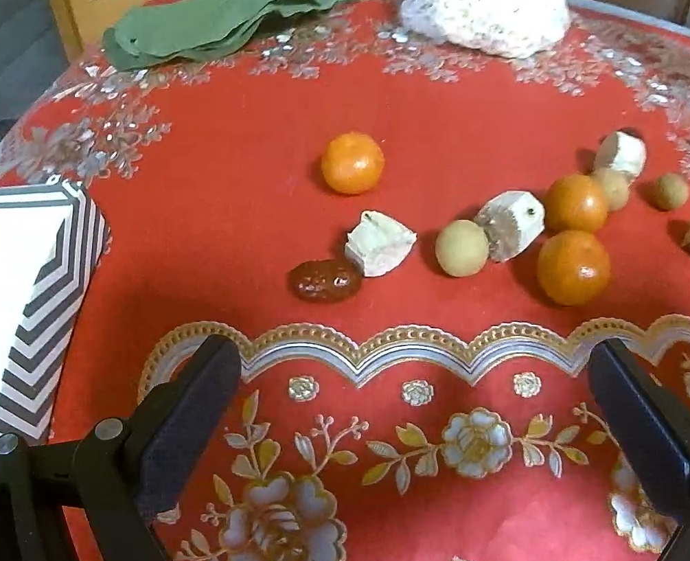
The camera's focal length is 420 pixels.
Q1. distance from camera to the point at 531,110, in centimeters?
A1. That's 26.4 cm.

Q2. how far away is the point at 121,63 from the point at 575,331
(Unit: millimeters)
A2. My estimate is 435 mm.

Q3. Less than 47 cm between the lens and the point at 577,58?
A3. Yes.

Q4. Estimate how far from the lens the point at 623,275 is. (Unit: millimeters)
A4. The depth is 184 mm.

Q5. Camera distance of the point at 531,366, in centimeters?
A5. 16.4 cm.

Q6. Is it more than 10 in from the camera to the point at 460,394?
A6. No.

